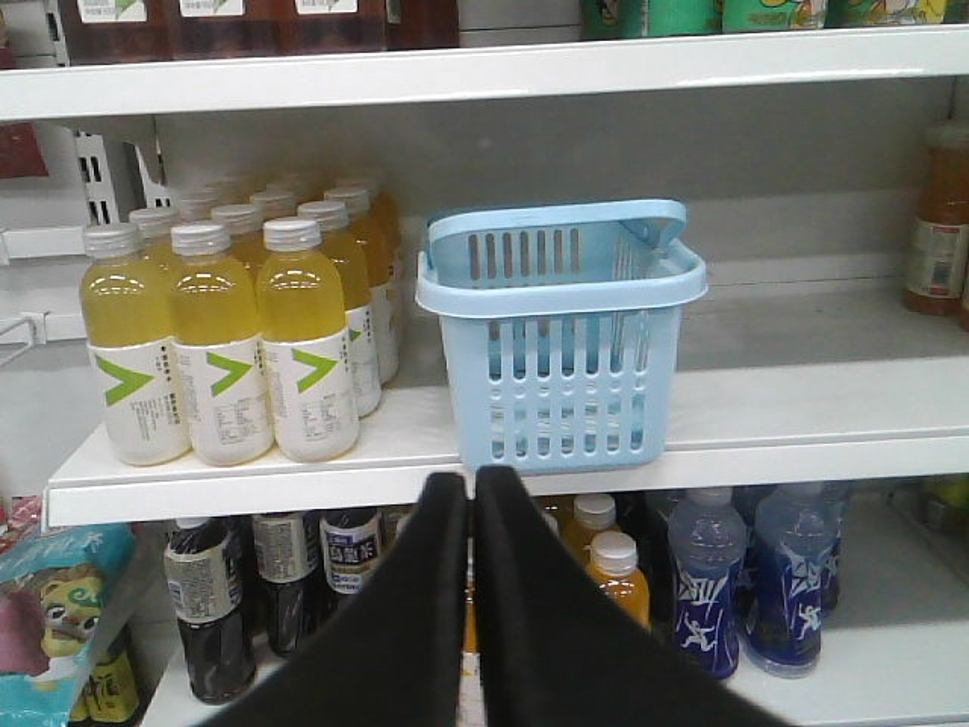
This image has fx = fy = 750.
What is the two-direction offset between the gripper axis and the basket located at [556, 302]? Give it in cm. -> The in-plane displacement from the gripper axis to the basket located at [556, 302] amounts to 6.3 centimeters to the right and 8.3 centimeters down.
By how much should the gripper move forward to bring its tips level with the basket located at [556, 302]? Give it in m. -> Estimated 0.345 meters.
